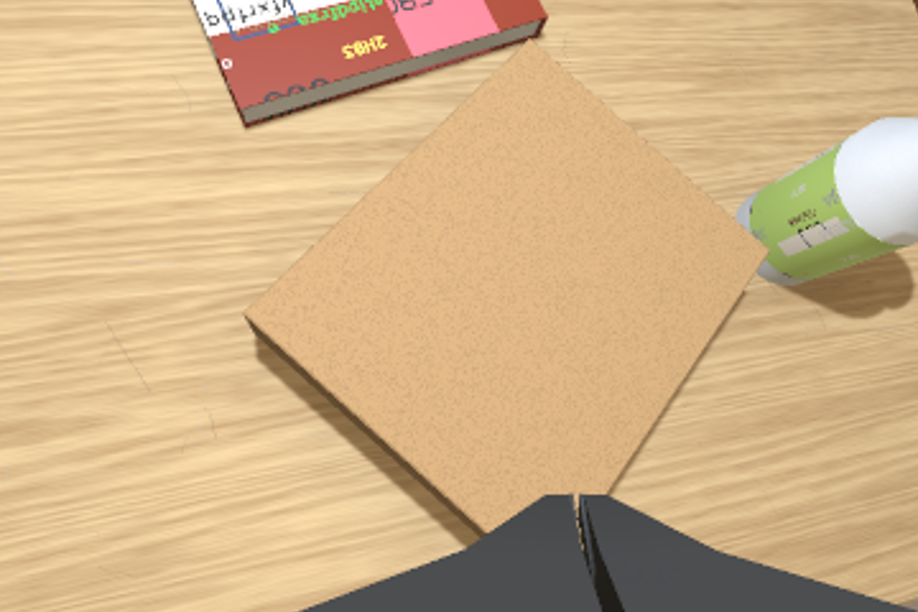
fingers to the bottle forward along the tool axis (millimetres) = 178
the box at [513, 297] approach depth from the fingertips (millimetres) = 169
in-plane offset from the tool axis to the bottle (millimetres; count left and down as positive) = -139, -32
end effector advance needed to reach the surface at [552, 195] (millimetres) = 193
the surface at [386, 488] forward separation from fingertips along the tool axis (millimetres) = 169
